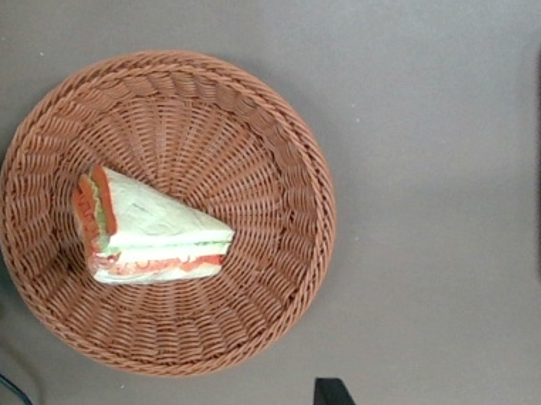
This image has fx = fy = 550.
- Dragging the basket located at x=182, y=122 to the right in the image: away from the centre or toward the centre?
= toward the centre
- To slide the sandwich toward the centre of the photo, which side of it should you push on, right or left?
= left
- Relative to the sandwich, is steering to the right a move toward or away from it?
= away from
